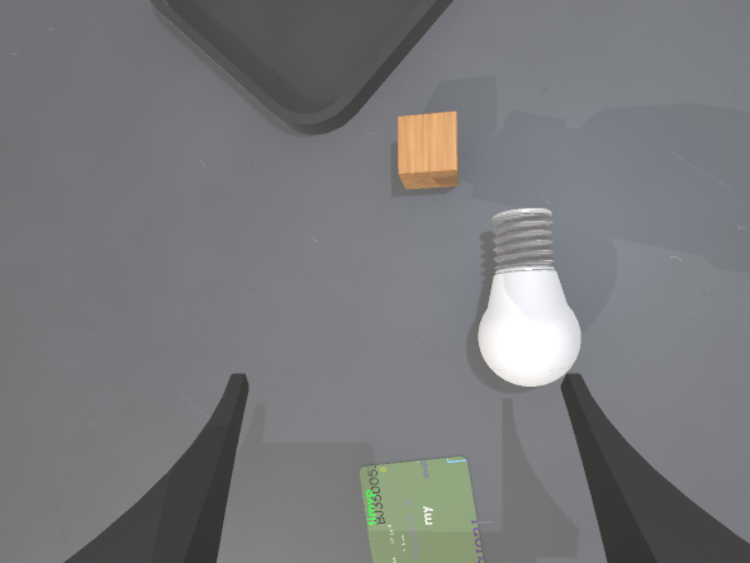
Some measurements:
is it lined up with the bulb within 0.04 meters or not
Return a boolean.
false

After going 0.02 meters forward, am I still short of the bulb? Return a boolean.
true

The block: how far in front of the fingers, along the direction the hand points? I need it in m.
0.105 meters

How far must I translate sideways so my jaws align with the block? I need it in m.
0.014 meters to the right

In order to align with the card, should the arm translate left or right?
right

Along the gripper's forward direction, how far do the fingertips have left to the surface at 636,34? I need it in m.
0.151 meters

